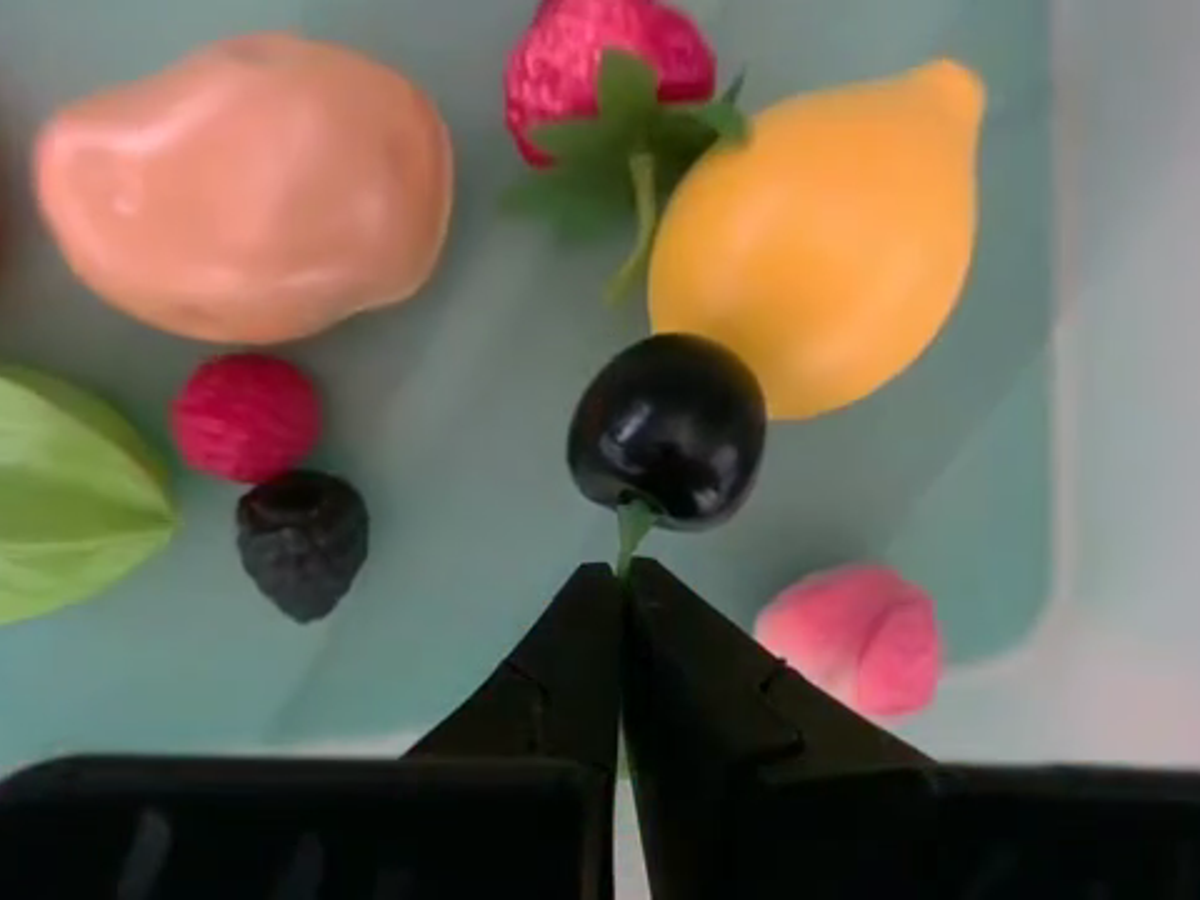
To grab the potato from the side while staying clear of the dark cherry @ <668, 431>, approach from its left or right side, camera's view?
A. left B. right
A.

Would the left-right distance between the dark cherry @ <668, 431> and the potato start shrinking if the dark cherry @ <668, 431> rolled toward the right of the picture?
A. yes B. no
B.

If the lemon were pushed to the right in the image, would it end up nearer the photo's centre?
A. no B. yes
A.

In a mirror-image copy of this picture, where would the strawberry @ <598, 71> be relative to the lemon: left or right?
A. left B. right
B.

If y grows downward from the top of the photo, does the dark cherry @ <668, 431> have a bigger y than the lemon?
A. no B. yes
B.

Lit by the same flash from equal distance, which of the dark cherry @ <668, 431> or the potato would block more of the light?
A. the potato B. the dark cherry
A.

